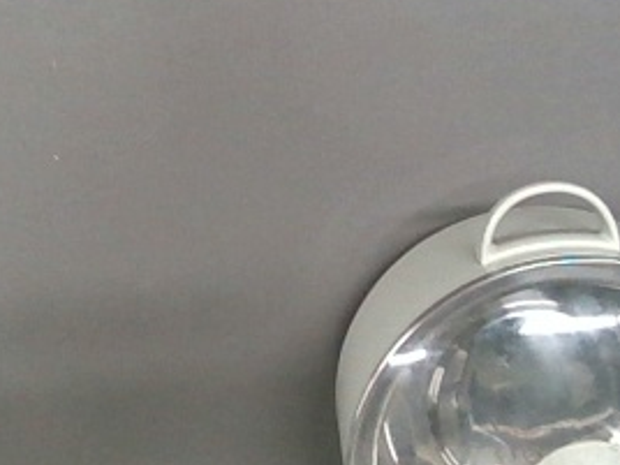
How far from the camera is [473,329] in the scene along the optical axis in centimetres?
58.2

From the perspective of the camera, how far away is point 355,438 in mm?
492

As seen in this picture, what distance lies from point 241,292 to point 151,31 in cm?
18.4

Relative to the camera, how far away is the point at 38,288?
23.92 inches

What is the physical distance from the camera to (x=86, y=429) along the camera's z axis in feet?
2.07

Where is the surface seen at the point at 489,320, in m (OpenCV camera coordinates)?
(0.114, 0.056, 0.585)

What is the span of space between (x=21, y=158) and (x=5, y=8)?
0.10m

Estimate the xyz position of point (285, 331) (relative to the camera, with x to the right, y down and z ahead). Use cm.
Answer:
(-1.7, 6.7, 61.4)

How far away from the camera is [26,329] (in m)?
0.61

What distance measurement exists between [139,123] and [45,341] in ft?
0.55

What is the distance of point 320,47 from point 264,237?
0.13 m

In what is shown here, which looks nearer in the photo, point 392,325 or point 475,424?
point 392,325

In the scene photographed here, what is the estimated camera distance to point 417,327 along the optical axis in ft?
1.57

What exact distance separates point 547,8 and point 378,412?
0.27 m

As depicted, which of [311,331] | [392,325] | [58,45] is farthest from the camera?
[311,331]

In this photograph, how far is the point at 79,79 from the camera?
574mm

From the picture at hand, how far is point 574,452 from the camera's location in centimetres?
45.0

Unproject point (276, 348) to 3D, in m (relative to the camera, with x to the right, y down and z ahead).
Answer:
(-0.024, 0.079, 0.617)

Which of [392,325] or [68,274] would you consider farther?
[68,274]

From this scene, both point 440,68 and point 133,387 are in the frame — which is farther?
point 133,387

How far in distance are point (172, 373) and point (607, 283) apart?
0.976ft

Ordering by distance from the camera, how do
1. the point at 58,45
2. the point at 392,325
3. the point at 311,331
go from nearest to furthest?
the point at 392,325 → the point at 58,45 → the point at 311,331

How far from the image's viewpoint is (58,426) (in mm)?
631
